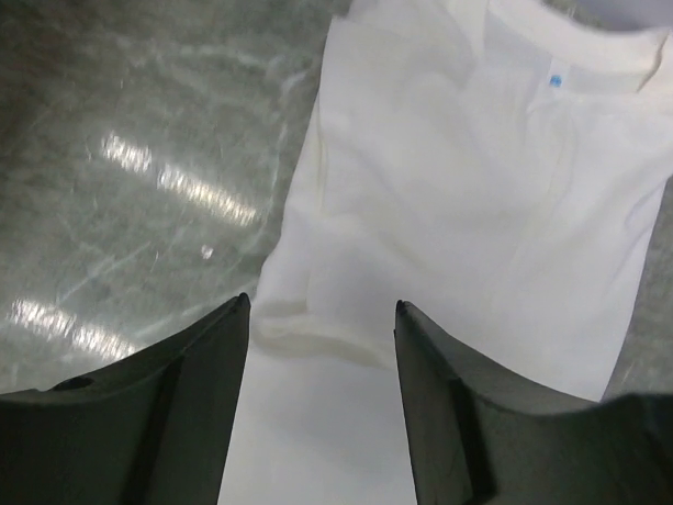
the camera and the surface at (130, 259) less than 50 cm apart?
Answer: Yes.
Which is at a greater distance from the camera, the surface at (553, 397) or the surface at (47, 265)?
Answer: The surface at (47, 265).
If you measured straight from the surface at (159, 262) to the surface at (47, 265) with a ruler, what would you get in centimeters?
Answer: Around 6.3 cm.
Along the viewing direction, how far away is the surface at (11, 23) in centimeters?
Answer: Around 24.2 cm.
